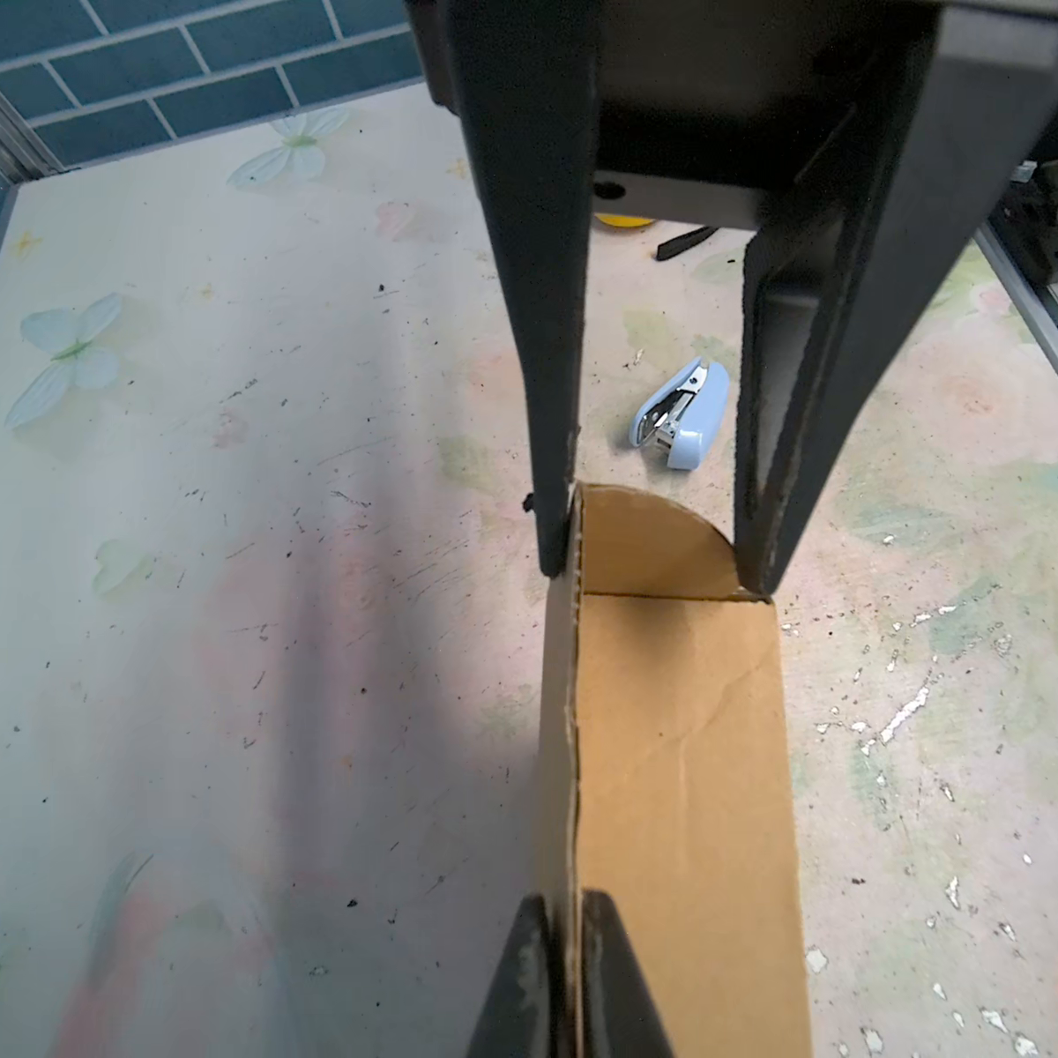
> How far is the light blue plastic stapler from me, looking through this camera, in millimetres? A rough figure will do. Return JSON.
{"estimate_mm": 316}
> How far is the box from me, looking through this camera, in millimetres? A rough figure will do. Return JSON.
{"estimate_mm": 123}
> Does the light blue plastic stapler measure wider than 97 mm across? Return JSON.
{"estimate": false}
